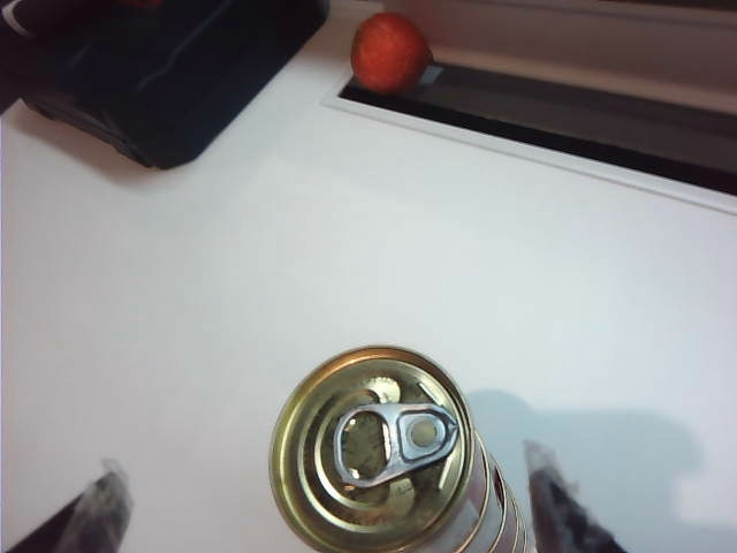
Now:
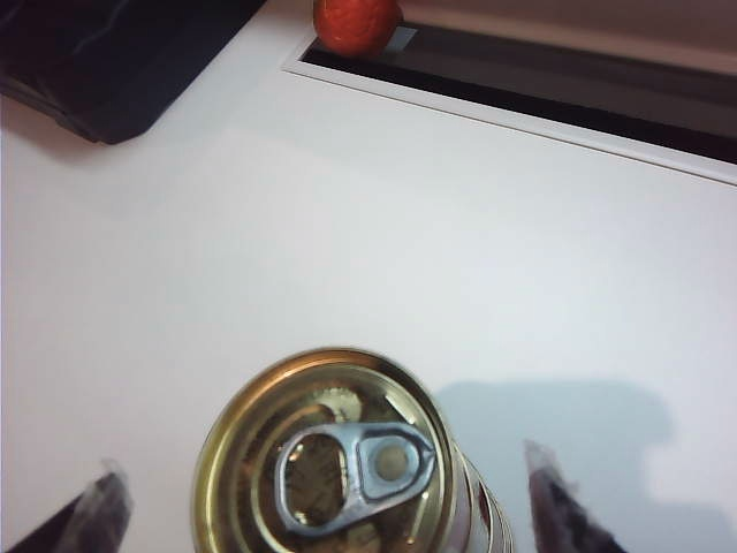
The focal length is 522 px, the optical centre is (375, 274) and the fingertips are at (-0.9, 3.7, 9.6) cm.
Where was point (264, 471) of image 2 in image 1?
[324, 439]
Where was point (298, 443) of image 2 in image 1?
[351, 417]
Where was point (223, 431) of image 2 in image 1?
[294, 406]
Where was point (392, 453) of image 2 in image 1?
[424, 426]
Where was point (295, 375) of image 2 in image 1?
[348, 366]
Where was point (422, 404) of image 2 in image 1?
[448, 390]
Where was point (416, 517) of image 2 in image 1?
[442, 474]
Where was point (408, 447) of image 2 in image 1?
[437, 422]
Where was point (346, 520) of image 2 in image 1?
[388, 475]
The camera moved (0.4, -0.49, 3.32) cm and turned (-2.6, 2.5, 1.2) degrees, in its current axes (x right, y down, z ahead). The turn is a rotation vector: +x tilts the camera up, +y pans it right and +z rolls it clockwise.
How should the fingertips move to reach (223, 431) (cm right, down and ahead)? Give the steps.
In image 1: (294, 406)
Lens distortion: small
Without the rotation = (294, 406) rotated by (2.6, -2.5, -1.2) degrees = (274, 384)
Shift in x = 274 - 223 = 51 px
Pixels from centre = 274 - 375 = -101 px
Depth = (focal length * move right - pixels from centre * move ahead) / shift = (522 * 0.4 - (-101) * 3.32) / 51 = (208.8 - (-335.32)) / 51 = 544.12 / 51 = 10.7 cm
Right of the camera = (x - centre x) * depth / focal length = (223 - 375) * 10.7 / 522 = -3.1 cm
Down from the camera = (y - centre y) * depth / focal length = (431 - 274) * 10.7 / 522 = 3.2 cm
From the fingertips = (right, down, depth) - fingertips = (-3.1, 3.2, 10.7) - (-0.9, 3.7, 9.6) = (-2.2, -0.5, 1.1) cm
Between the fingers? maybe
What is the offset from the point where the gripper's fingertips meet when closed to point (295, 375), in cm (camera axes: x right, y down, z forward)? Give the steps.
In image 1: (348, 366)
Lens distortion: small
Without the rotation = (348, 366) rotated by (2.6, -2.5, -1.2) degrees = (327, 343)
Shift in x = 327 - 295 = 32 px
Pixels from centre = 327 - 375 = -48 px
Depth = (focal length * move right - pixels from centre * move ahead) / shift = (522 * 0.4 - (-48) * 3.32) / 32 = (208.8 - (-159.36)) / 32 = 368.16 / 32 = 11.5 cm
Right of the camera = (x - centre x) * depth / focal length = (295 - 375) * 11.5 / 522 = -1.8 cm
Down from the camera = (y - centre y) * depth / focal length = (375 - 274) * 11.5 / 522 = 2.2 cm
From the fingertips = (right, down, depth) - fingertips = (-1.8, 2.2, 11.5) - (-0.9, 3.7, 9.6) = (-0.9, -1.5, 1.9) cm
Between the fingers? no
